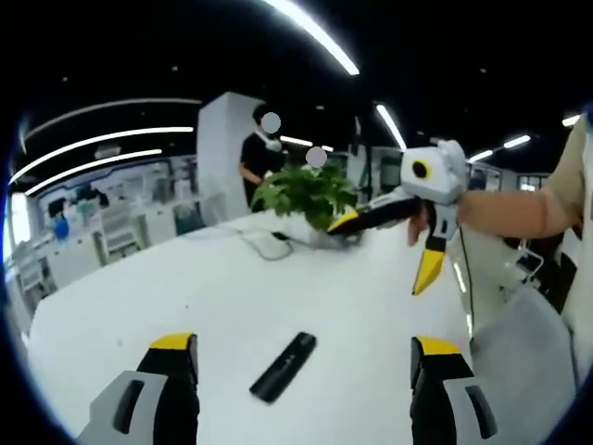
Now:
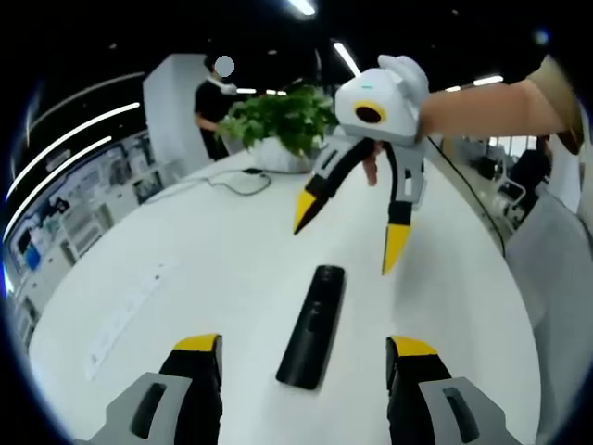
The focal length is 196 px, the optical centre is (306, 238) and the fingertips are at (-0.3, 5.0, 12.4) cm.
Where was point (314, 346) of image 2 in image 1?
[280, 379]
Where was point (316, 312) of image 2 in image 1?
[287, 360]
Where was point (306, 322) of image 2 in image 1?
[279, 365]
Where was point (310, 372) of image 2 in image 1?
[272, 392]
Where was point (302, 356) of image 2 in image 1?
[270, 383]
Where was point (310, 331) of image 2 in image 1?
[280, 370]
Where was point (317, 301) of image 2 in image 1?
[291, 355]
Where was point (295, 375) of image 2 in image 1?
[262, 391]
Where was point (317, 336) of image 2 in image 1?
[283, 374]
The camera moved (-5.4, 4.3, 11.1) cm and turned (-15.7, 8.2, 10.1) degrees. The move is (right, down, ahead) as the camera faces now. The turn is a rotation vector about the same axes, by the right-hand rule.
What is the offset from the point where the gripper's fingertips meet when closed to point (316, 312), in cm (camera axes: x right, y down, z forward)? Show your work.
Match in image 1: (287, 360)
Lens distortion: significant, but it mostly cancels in the depth
Corrected for the turn = (287, 360) rotated by (15.7, -8.2, -10.1) degrees = (277, 300)
Shift in x = 277 − 316 = -39 px
Pixels from centre = 277 − 306 = -29 px
Depth = (focal length × move right − pixels from centre × move ahead) / shift = (196 × (-5.4) − (-29) × 11.1) / (-39) = (-1058.4 − (-321.9)) / (-39) = -736.5 / (-39) = 18.9 cm
Right of the camera ≈ 1.0 cm
Down from the camera ≈ 7.5 cm
Offset = (right, down, depth) − fingertips = (1.0, 7.5, 18.9) − (-0.3, 5.0, 12.4) = (1.3, 2.5, 6.5) cm
Between the fingers? no
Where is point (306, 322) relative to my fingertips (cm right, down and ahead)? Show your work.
Match in image 1: (279, 365)
Lens distortion: significant, but it mostly cancels in the depth
Corrected for the turn = (279, 365) rotated by (15.7, -8.2, -10.1) degrees = (271, 305)
Shift in x = 271 − 306 = -35 px
Pixels from centre = 271 − 306 = -35 px
Depth = (focal length × move right − pixels from centre × move ahead) / shift = (196 × (-5.4) − (-35) × 11.1) / (-35) = (-1058.4 − (-388.5)) / (-35) = -669.9 / (-35) = 19.1 cm
Right of the camera ≈ 0.0 cm
Down from the camera ≈ 8.8 cm
Offset = (right, down, depth) − fingertips = (0.0, 8.8, 19.1) − (-0.3, 5.0, 12.4) = (0.3, 3.8, 6.7) cm
Between the fingers? no
